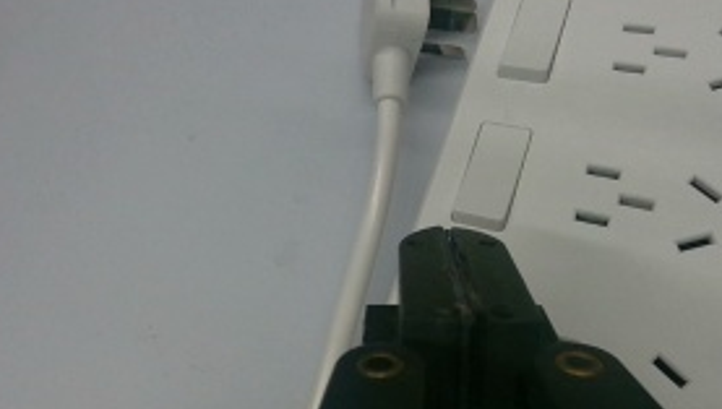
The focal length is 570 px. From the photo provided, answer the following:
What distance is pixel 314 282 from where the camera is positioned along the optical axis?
0.177 metres

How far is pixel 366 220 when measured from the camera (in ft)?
0.519

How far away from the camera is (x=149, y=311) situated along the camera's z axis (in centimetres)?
19.1

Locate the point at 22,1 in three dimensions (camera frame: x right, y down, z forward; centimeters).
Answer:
(-15.6, -9.4, 27.8)

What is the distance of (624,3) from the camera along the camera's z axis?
0.156 metres

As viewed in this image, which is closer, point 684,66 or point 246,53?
point 684,66

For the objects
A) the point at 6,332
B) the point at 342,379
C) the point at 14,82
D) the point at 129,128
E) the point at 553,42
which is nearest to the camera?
the point at 342,379

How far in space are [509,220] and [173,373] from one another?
0.376 feet

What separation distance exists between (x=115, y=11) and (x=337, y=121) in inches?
4.94

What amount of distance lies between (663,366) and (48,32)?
274mm

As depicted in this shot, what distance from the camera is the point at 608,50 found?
15.1cm

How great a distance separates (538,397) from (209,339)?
0.138 m

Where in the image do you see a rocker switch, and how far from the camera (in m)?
(491, 173), 0.147 m

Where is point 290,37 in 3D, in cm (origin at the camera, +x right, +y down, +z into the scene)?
(-2.6, -6.3, 22.0)

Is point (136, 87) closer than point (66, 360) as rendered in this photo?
No

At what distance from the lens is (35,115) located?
24.5 centimetres

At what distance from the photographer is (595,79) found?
14.9 cm

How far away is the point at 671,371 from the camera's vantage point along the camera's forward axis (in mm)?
116
